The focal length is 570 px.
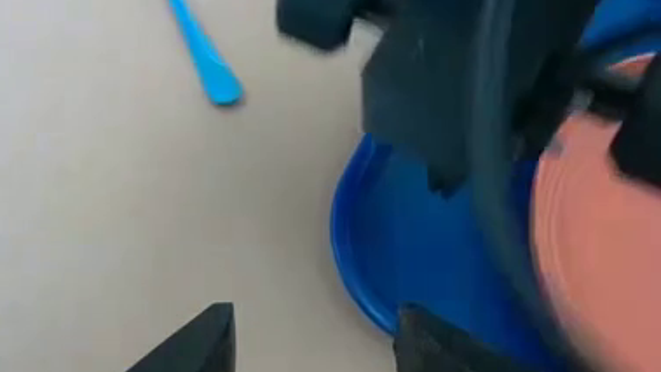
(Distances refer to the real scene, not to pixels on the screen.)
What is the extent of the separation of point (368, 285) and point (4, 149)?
22.0 centimetres

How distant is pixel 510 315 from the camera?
332 millimetres

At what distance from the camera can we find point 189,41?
349mm

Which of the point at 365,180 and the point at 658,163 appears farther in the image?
the point at 365,180

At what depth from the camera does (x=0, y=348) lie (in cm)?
27.2

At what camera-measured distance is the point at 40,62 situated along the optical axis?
1.071 ft

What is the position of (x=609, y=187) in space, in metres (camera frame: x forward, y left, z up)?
(0.352, -0.162, -0.002)

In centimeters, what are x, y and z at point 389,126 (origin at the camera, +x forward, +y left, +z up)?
(19.1, -1.9, 1.9)

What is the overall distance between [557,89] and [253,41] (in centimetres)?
20.4

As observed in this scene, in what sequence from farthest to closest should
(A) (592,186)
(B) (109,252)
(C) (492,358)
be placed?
(A) (592,186)
(B) (109,252)
(C) (492,358)

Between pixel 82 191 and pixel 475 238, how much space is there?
0.751ft

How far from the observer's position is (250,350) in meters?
0.304

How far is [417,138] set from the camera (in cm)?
18.8

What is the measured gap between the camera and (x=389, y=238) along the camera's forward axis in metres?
0.330

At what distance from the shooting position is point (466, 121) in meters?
0.171

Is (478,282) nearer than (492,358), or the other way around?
(492,358)

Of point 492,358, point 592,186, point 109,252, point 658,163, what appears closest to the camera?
point 492,358

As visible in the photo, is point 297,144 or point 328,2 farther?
point 297,144

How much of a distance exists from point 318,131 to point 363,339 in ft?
0.423

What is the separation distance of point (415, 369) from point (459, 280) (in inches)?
9.71

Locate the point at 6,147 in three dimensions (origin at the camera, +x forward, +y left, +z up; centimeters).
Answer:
(30.5, 18.5, 2.2)

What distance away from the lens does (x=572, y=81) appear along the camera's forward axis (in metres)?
0.223

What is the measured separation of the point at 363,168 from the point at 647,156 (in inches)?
5.90
